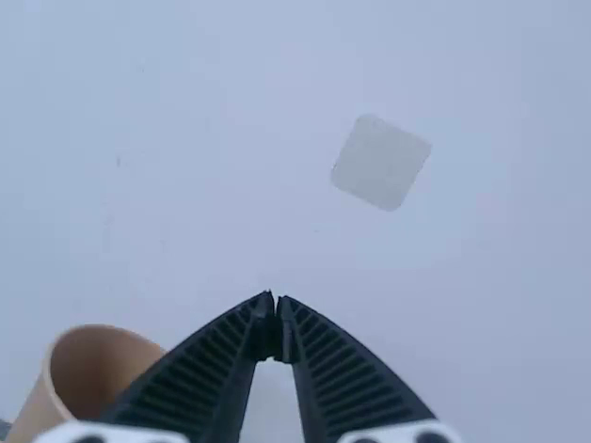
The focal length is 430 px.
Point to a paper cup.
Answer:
(84,374)

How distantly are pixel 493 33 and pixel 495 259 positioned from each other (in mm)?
178

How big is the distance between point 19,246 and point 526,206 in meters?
0.440

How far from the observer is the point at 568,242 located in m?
0.355

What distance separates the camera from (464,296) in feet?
1.202

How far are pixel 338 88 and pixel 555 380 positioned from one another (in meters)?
0.319

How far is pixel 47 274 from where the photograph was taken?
38.9 cm

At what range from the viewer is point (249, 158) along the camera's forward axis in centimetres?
35.0

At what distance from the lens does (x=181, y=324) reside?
0.387 m

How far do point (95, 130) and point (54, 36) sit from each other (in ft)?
0.263

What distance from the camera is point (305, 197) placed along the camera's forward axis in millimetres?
351

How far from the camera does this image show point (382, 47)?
1.076 ft

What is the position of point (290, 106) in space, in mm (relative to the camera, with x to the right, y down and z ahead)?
(-4, -92, 342)

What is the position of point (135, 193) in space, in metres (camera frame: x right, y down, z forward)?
(-0.134, -0.024, 0.360)

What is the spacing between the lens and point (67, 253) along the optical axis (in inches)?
14.96
